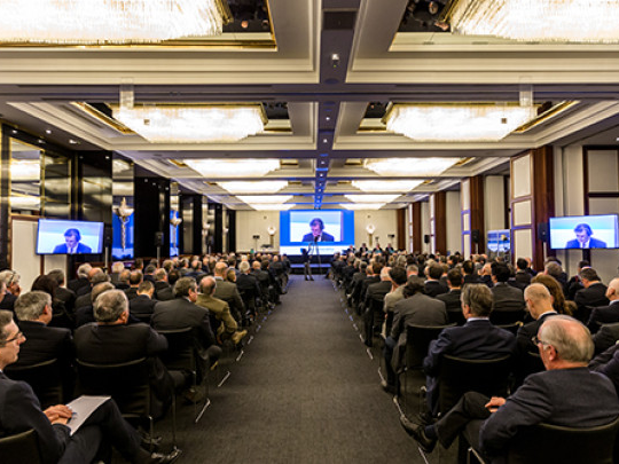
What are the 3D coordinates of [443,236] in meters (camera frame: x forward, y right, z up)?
(17.37, 5.33, -0.18)

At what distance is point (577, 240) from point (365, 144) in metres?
4.65

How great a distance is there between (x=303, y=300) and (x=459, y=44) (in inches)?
291

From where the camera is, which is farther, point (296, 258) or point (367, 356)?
point (296, 258)

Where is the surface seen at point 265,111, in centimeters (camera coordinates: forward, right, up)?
(843, -85, 232)

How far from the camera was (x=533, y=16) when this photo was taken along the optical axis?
3.64 meters

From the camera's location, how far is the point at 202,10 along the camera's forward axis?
3676 millimetres

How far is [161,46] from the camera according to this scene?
515 centimetres

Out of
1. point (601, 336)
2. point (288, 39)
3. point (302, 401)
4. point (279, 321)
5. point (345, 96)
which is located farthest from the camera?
point (279, 321)

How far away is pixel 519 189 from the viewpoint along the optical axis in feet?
34.6

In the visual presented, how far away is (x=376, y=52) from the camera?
5269 millimetres

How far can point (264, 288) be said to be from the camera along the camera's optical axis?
341 inches

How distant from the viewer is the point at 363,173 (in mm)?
13483

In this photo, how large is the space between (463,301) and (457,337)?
0.34m

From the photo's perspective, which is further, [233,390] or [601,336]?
[233,390]

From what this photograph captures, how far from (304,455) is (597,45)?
18.3ft

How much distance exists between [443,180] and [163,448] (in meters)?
13.7

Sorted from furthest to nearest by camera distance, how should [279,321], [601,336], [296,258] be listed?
[296,258] → [279,321] → [601,336]

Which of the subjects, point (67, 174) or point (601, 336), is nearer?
point (601, 336)

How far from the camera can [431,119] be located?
21.4 feet

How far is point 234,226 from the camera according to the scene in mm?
26911

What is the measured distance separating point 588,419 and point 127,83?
5.71m

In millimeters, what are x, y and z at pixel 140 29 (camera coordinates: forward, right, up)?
(3701, -1424, 1710)
